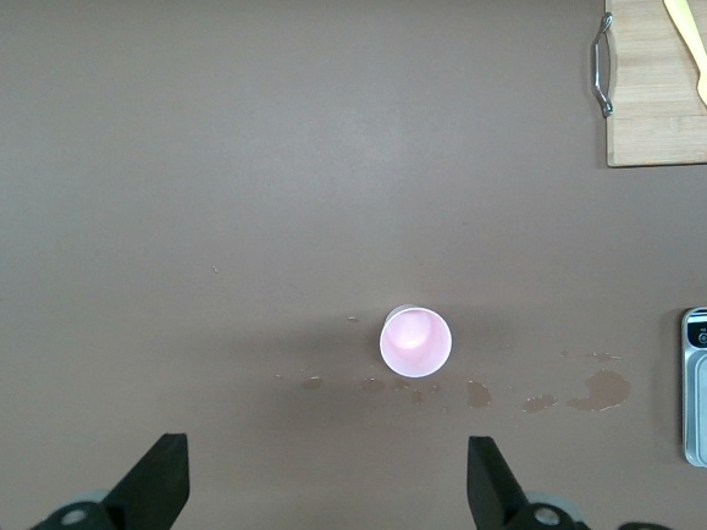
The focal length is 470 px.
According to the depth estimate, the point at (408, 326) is 577 mm from the camera.
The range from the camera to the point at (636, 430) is 598 mm.
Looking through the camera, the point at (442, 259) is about 580 mm away.
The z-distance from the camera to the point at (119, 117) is 562 mm.
